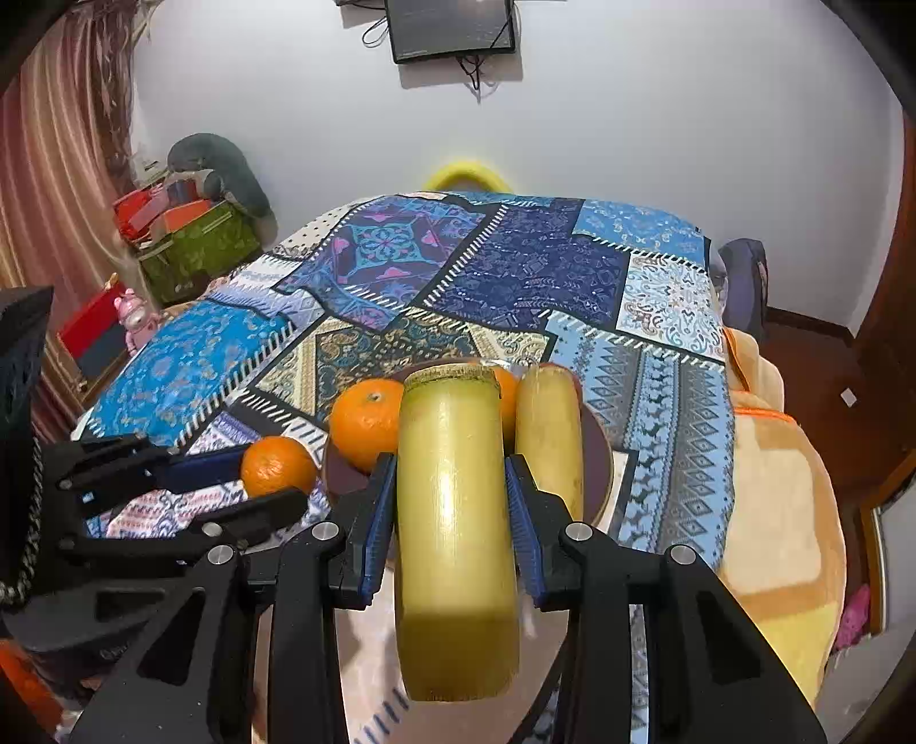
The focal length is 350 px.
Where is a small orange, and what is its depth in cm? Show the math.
Pixel: (364, 411)
Opposite edges: (359, 469), (368, 379)
Size in the image = √((368 − 359)² + (469 − 379)²) = 90 px
True size ≈ 5.9 cm
Distance = focal length × true size / size in the image = 350 × 5.9 / 90 = 22.9 cm
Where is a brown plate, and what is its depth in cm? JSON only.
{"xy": [342, 479], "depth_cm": 21.5}
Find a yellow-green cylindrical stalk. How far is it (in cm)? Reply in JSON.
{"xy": [456, 608], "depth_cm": 7.8}
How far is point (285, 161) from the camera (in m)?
1.149
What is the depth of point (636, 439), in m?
0.230
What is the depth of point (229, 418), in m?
0.281
